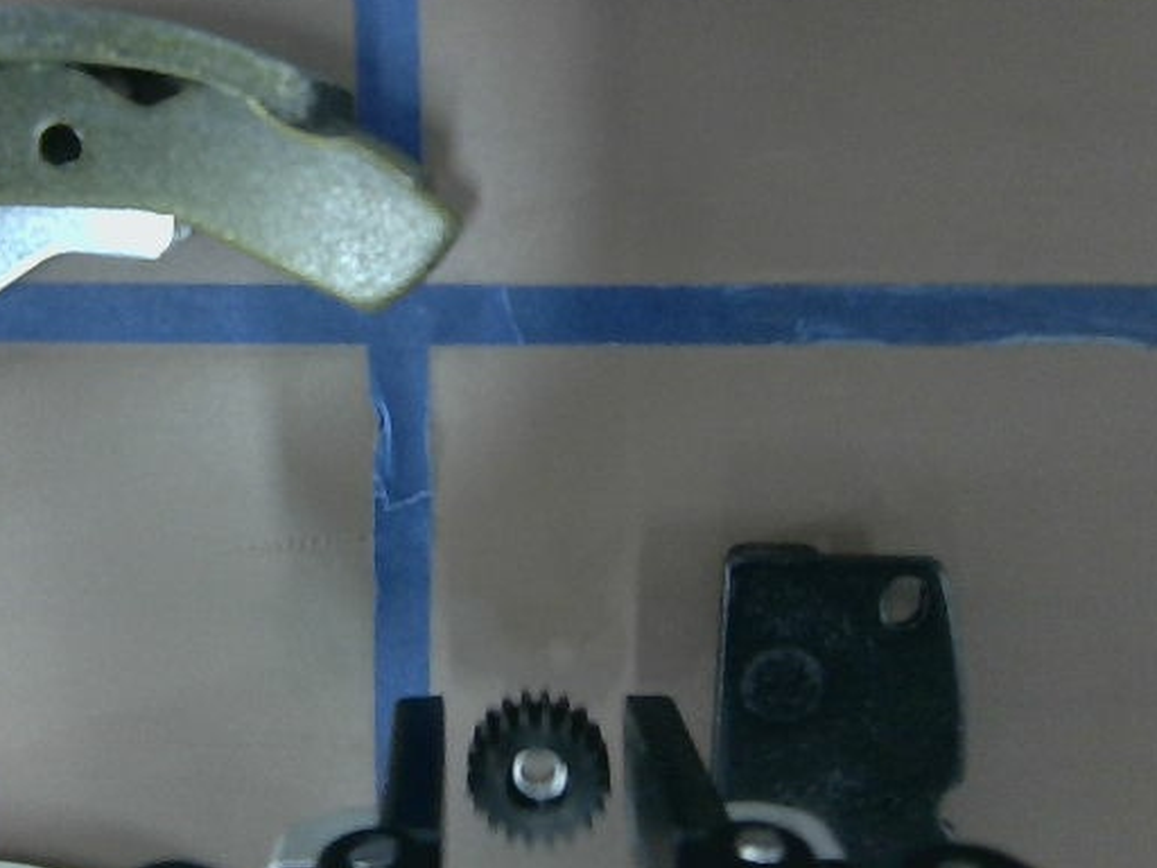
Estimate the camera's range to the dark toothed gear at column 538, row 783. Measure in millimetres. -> 159
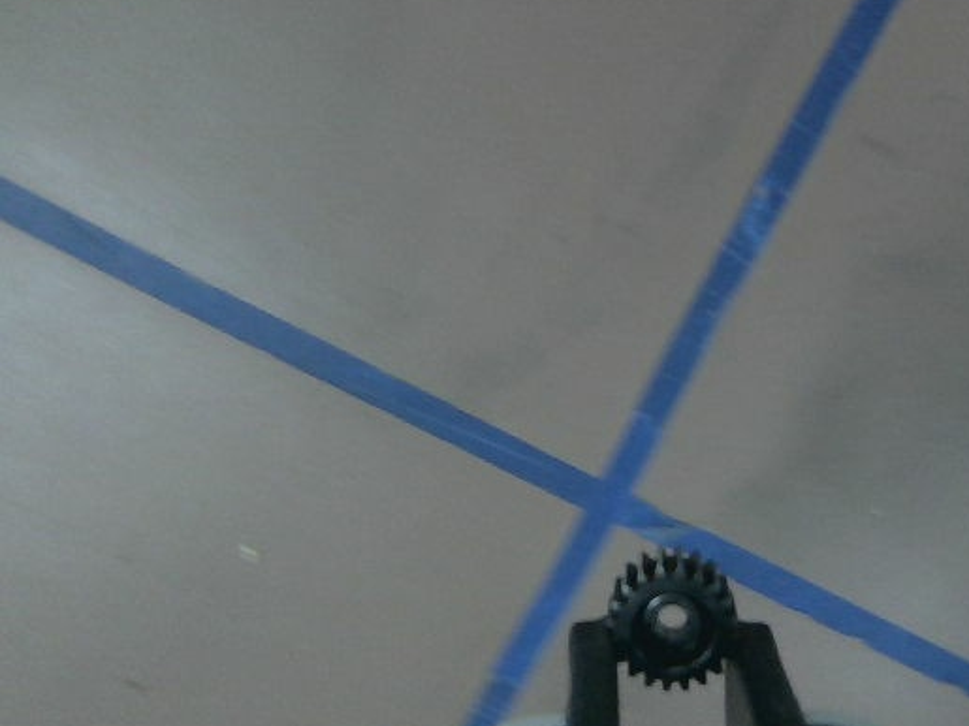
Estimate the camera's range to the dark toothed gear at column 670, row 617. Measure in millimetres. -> 164
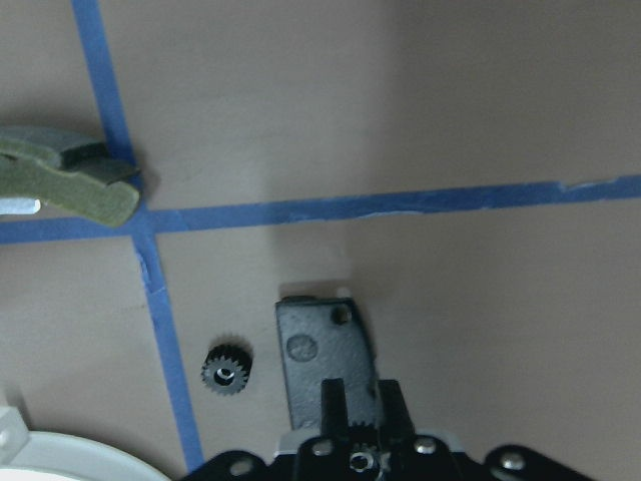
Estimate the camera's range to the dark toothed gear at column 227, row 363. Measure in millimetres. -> 207
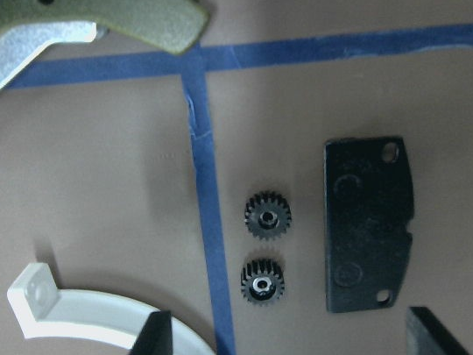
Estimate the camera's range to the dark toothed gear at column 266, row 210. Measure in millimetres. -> 184
